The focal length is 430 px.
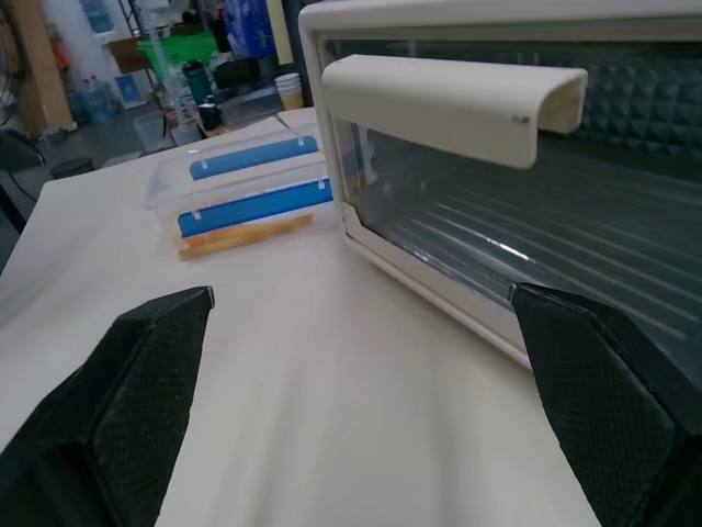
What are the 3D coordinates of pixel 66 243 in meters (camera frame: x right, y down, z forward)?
(-0.314, -0.020, 0.488)

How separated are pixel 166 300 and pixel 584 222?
0.29 metres

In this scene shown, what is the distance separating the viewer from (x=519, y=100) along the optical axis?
0.454ft

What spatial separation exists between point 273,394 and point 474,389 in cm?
11.6

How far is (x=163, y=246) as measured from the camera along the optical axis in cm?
44.8

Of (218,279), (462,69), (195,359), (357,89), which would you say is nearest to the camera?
(195,359)

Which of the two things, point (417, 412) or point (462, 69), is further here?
point (417, 412)

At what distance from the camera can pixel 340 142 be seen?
1.000 ft

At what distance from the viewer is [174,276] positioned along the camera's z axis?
397mm

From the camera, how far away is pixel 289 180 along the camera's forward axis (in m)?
0.39

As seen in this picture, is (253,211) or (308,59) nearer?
(308,59)

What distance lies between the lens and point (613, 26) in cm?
13.2

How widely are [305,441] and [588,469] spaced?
0.18 m

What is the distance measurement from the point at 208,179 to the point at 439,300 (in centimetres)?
33.7

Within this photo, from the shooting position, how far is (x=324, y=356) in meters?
0.28

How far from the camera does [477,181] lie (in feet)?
1.18

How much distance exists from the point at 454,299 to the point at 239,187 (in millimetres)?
221

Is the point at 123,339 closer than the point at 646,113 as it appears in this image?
Yes

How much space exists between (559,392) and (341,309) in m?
0.24

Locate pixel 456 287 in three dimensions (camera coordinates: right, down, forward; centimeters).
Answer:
(6.6, 1.5, 25.4)

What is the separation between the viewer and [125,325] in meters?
0.07

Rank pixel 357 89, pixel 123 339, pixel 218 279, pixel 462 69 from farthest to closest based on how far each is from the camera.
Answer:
pixel 218 279
pixel 357 89
pixel 462 69
pixel 123 339

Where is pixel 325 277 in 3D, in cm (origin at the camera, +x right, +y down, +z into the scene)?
(-1.6, 1.3, 35.5)
